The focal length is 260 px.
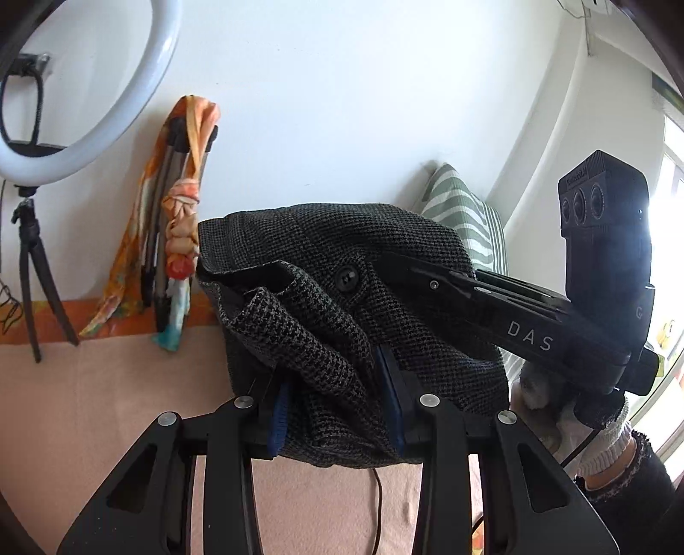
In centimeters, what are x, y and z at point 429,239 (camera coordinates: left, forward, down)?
(-5.8, 16.0, -2.9)

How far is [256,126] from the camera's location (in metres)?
0.31

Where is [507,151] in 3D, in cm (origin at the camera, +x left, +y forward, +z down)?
(-67.2, 78.9, -52.9)

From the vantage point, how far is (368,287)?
0.496 ft

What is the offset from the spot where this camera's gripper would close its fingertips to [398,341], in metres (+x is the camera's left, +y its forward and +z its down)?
(-0.033, 0.007, -0.004)

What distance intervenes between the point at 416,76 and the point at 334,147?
0.24m

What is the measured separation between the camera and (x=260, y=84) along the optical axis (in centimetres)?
27.1

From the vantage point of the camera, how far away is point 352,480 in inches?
10.55

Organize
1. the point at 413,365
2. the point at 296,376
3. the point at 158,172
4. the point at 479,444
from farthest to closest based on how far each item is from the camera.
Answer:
the point at 158,172 → the point at 413,365 → the point at 296,376 → the point at 479,444

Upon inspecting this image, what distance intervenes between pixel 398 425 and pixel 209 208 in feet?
1.27

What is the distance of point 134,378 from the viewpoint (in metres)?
0.24

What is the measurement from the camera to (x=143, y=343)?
290mm

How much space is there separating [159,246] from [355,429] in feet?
0.98

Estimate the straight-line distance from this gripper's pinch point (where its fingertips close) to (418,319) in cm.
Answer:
5.0

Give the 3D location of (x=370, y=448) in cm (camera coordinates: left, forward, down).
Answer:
(-1.5, 10.6, 7.7)

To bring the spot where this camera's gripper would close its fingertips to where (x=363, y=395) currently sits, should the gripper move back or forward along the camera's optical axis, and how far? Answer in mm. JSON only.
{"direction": "back", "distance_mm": 26}

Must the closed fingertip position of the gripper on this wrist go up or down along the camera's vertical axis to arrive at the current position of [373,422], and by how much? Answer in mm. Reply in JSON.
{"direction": "down", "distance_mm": 25}

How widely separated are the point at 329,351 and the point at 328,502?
26.4cm

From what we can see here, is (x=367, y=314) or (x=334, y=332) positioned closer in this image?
(x=334, y=332)

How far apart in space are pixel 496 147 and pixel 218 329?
1.01 meters

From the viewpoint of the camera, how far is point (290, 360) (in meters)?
0.09

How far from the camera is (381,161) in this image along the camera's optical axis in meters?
0.49

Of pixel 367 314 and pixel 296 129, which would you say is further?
pixel 296 129

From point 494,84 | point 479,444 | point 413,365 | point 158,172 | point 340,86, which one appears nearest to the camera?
point 479,444

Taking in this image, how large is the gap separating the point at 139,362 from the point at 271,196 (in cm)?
32.8

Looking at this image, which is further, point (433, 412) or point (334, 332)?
point (334, 332)

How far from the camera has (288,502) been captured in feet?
0.70
